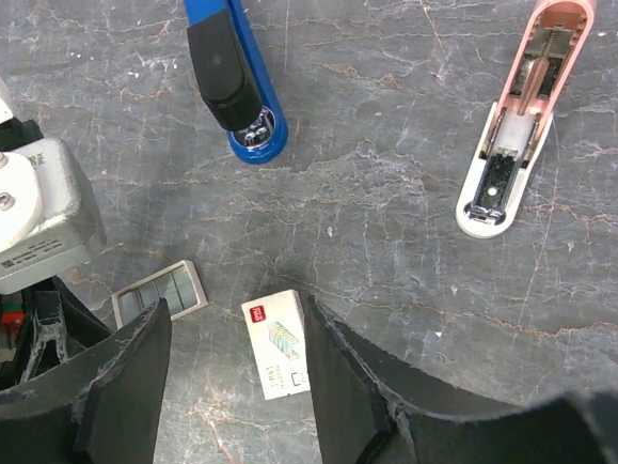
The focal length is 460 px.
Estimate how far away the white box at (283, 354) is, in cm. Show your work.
Real size ~ 5.3 cm
Opposite edges: (269, 296), (293, 393)
Size in pixels = sqrt((293 - 269)**2 + (393 - 296)**2) = 100 px
Depth = focal length * real size / size in pixels = 460 * 5.3 / 100 = 24.4 cm
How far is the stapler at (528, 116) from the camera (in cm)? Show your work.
Real size ~ 2.6 cm
Opposite edges: (496, 103), (550, 125)
Size in pixels = sqrt((550 - 496)**2 + (125 - 103)**2) = 58 px
Depth = focal length * real size / size in pixels = 460 * 2.6 / 58 = 20.6 cm
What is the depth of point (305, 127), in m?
0.282
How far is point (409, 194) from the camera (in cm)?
25.5
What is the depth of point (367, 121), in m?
0.270
